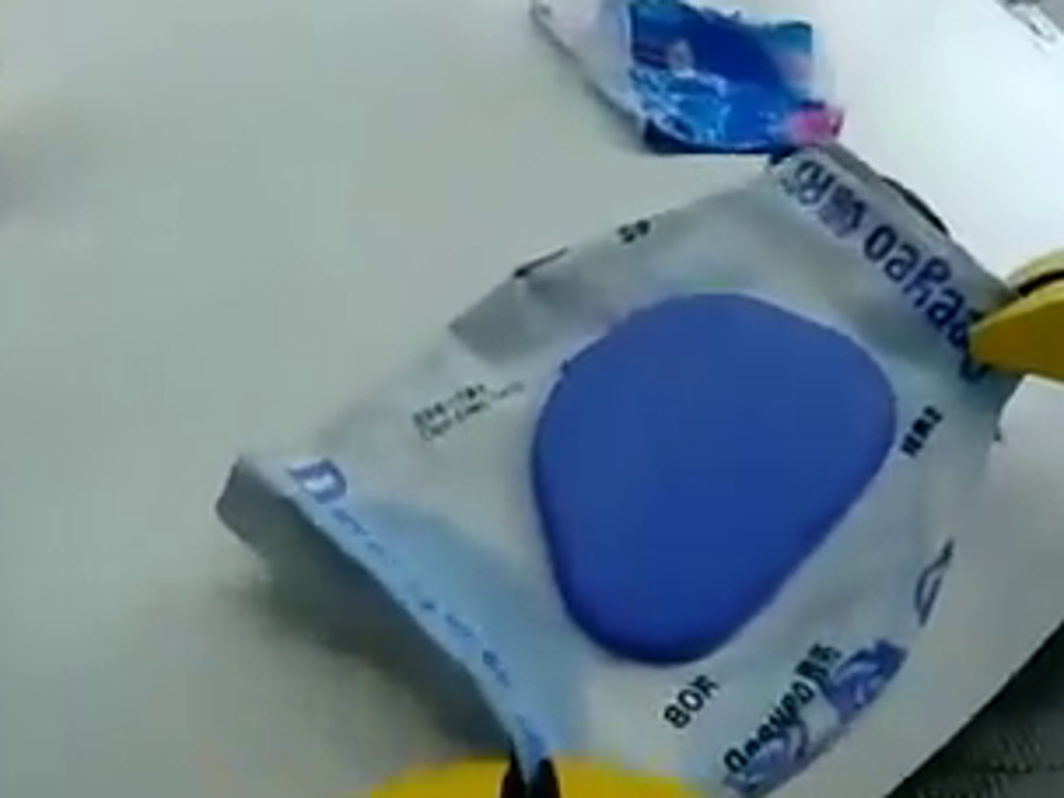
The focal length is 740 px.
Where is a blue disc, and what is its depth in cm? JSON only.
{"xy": [708, 439], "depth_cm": 16.5}
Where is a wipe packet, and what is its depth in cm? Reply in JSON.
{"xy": [645, 512], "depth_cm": 15.3}
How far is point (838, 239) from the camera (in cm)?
20.6
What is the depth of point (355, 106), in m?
0.225
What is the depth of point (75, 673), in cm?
11.9
